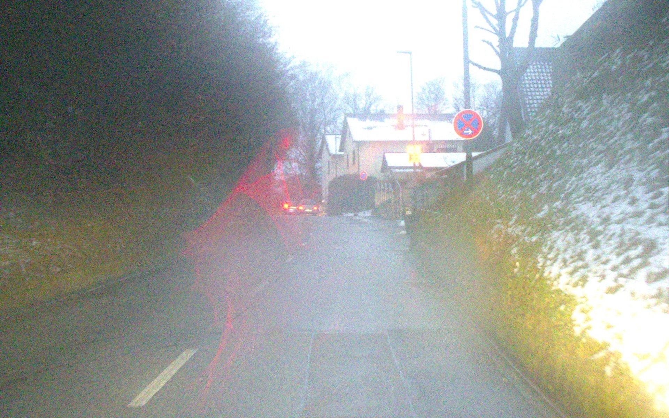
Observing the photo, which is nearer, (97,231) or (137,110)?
(97,231)

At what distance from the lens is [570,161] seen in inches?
567

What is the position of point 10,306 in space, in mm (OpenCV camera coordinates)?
(-4229, 1328, 15714)

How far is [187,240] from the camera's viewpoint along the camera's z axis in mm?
32107

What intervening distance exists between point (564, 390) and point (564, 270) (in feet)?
5.59

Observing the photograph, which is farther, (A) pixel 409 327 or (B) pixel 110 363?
(A) pixel 409 327

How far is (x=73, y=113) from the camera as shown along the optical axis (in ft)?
92.2

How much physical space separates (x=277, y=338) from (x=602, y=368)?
540cm

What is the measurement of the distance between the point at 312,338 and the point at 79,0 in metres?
9.31

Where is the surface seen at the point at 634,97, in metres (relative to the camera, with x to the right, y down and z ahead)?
(3.33, -1.18, 13.16)

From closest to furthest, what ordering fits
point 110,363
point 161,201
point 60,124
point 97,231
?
point 110,363 → point 97,231 → point 60,124 → point 161,201

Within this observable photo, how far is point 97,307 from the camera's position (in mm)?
17026

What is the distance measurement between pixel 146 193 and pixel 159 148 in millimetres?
3507

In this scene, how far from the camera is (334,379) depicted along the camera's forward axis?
391 inches

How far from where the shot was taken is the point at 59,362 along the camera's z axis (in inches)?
430

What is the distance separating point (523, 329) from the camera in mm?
10698

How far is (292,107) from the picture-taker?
1619 inches

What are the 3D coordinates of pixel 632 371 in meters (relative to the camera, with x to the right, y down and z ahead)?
(1.77, 0.97, 7.03)

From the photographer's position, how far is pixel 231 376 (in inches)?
393

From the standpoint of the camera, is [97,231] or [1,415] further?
[97,231]

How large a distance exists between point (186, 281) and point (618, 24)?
9.30 m

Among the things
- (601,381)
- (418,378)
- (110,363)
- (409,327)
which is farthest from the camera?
(409,327)

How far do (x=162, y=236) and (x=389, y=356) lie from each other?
59.6 ft
